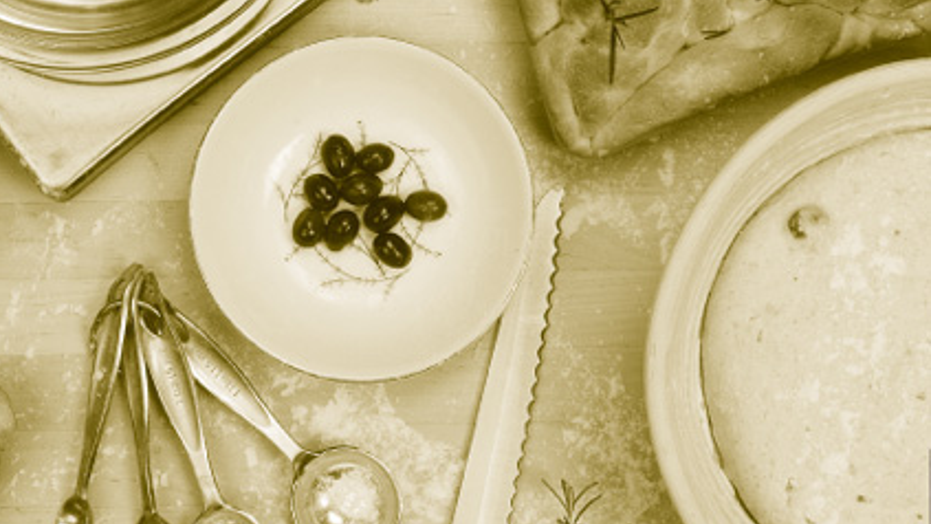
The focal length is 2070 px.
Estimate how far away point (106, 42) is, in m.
0.741
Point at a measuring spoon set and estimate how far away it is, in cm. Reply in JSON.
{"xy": [179, 375], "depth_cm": 76.8}
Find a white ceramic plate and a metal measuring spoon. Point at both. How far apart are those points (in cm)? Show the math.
White ceramic plate: at (348, 280), depth ~ 77.5 cm
Metal measuring spoon: at (177, 393), depth ~ 76.9 cm
Gap in the image plane ~ 7.6 cm
Depth gap = 77.5 - 76.9 = 0.6 cm
Distance = sqrt(gap in the image plane**2 + depth gap**2) = sqrt(7.6**2 + 0.6**2) = 7.6 cm
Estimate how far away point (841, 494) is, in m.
0.707
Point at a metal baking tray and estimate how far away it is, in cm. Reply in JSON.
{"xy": [141, 104], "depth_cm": 75.3}
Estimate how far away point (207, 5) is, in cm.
74.4
